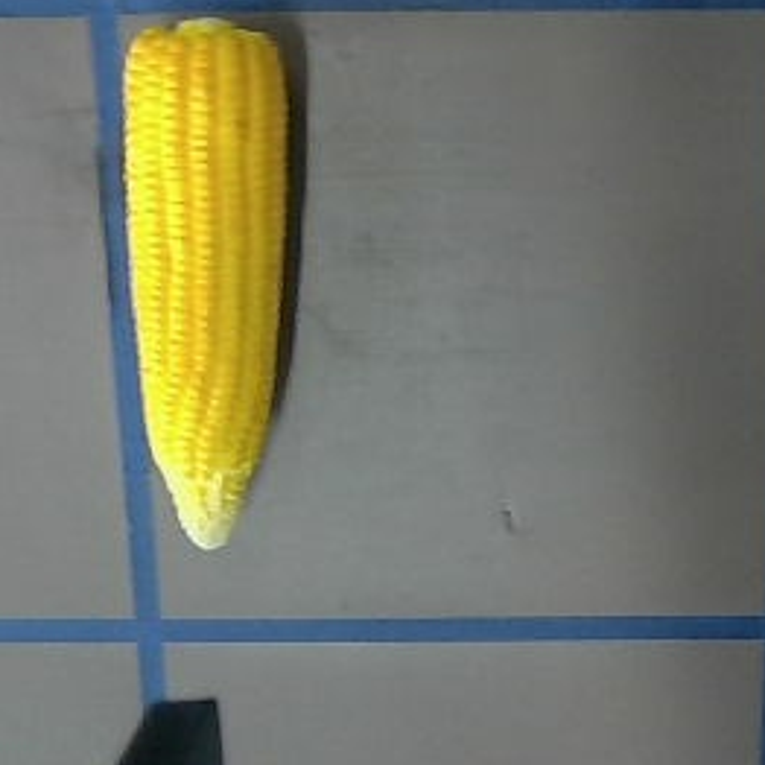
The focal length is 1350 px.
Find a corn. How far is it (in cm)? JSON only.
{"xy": [202, 162], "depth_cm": 43.2}
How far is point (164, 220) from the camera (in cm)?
43.7
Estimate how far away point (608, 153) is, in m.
0.48
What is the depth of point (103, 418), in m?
0.50
